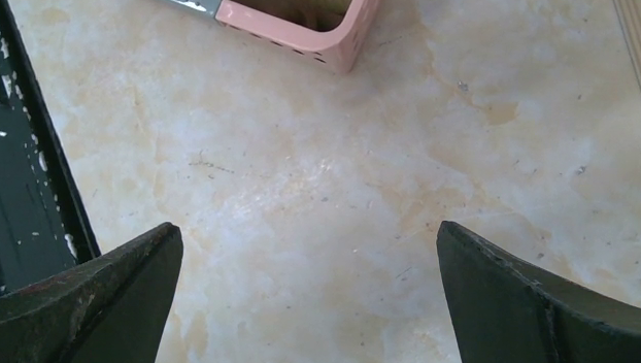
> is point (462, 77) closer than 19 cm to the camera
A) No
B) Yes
A)
